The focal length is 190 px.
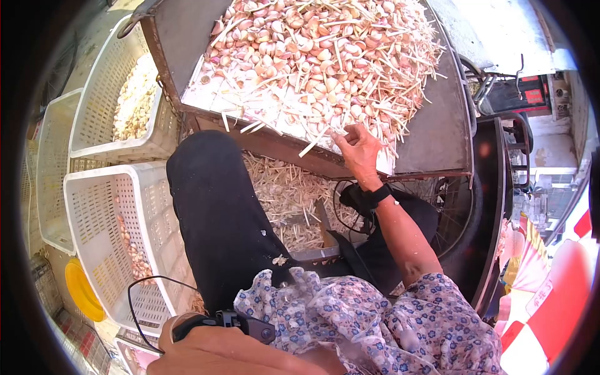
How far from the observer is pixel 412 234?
302 millimetres

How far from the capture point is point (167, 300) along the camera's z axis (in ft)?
1.074

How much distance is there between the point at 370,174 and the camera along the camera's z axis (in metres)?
0.336

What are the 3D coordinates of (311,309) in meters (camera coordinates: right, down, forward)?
(-0.002, 0.130, 0.195)

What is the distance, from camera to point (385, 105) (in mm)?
438

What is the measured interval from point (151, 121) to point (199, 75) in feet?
0.514

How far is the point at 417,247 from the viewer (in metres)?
0.291

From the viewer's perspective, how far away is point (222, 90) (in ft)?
0.992

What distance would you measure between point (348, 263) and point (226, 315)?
0.295 meters

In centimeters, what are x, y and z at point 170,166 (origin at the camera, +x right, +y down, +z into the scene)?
(-21.0, -4.5, 22.2)

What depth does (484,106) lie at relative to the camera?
4042 millimetres

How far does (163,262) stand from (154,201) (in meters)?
0.162

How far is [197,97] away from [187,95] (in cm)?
2.3

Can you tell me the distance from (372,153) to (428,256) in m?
0.213

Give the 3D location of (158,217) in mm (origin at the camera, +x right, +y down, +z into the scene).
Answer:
(-400, 53, 375)

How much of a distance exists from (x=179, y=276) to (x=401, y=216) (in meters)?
0.629

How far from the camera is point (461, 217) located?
573 mm

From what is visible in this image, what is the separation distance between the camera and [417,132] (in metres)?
0.465
